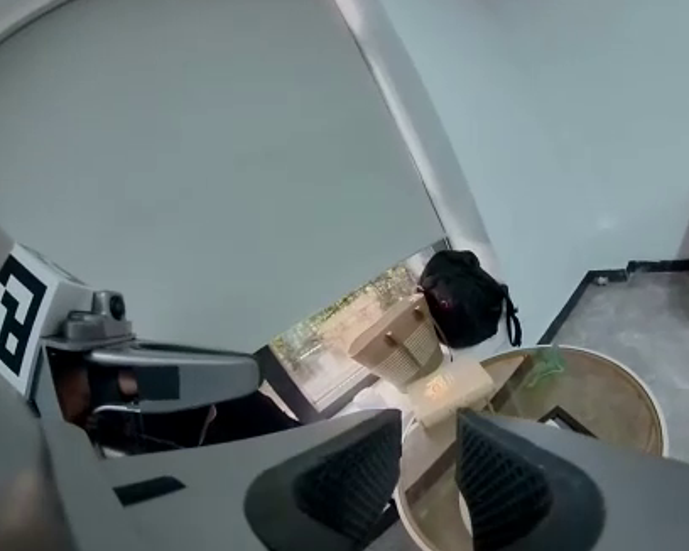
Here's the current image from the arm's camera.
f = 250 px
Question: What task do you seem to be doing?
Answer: I seem to be reaching toward the beige items by the round table, perhaps to pick one up or move it.

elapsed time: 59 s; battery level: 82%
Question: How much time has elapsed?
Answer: 59 seconds have elapsed.

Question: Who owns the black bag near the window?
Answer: I can't tell who owns the bag from the photo.

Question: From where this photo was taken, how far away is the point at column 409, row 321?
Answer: 0.896 m

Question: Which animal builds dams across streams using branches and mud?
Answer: Beavers build dams out of branches and mud.

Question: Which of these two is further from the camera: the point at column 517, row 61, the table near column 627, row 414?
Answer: the point at column 517, row 61

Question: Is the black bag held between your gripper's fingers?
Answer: No, the black bag is beyond the fingers, near the wall.

